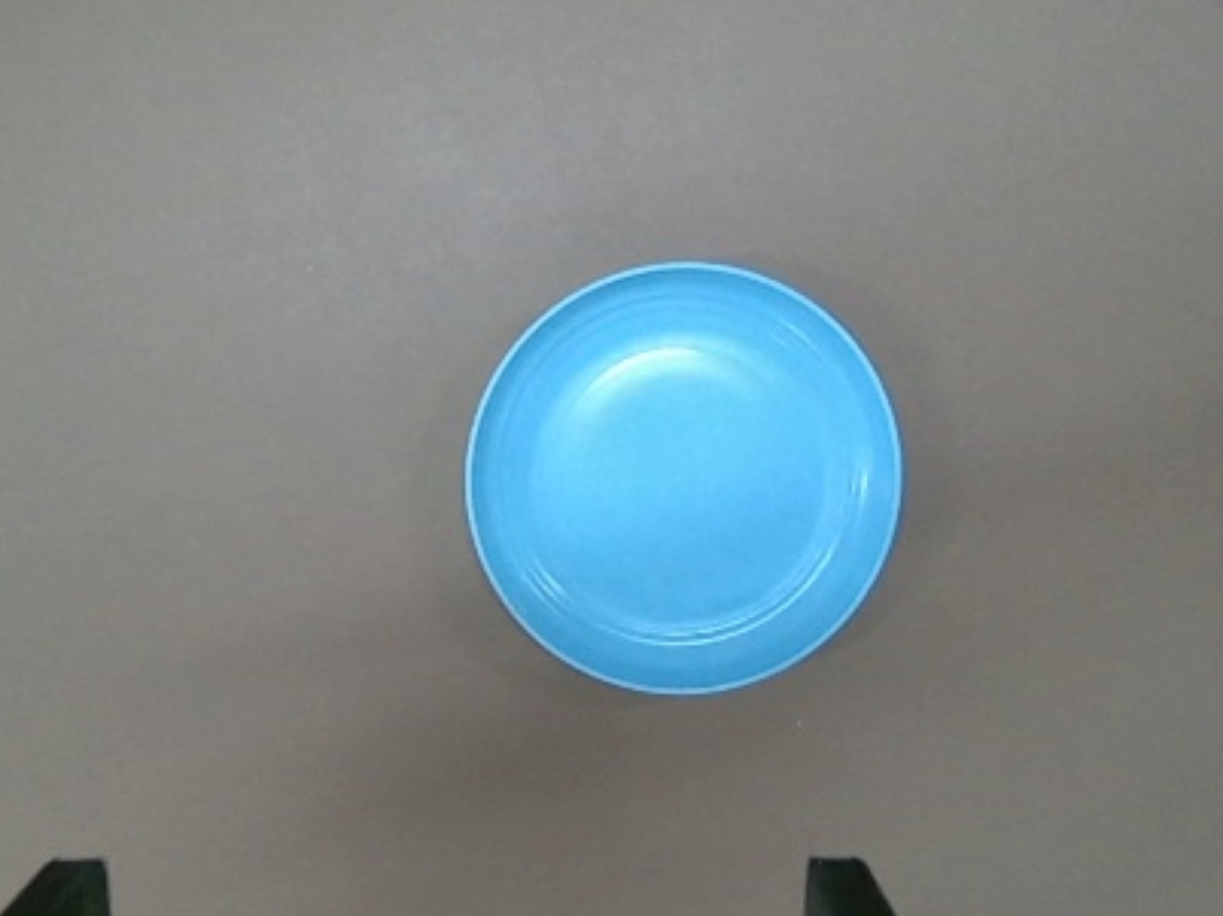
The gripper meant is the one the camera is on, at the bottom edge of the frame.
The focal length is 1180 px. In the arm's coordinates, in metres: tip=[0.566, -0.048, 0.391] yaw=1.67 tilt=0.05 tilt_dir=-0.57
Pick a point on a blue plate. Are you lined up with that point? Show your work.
Blue plate: pixel (686, 470)
Where the gripper would land: (538, 470)
Gap right in the image ≈ 0.069 m
Gap up in the image ≈ -0.002 m
Image right, in the arm's axes = (cos(yaw), sin(yaw)) = (cos(1.67), sin(1.67)) = (-0.099, 0.995)
Image up, in the arm's axes = (-sin(yaw), cos(yaw)) = (-0.995, -0.099)
Move = gap right * image right + gap up * image up = 0.069 * (-0.099, 0.995) + (-0.002) * (-0.995, -0.099) = (-0.005, 0.069) m
Target = tip + move = (0.566, -0.048) + (-0.005, 0.069) = (0.561, 0.021) m
Distance to move = sqrt((-0.005)^2 + 0.069^2) = 0.069 m
Lined up (within 0.02 m)? 0.069 >= 0.02, so no
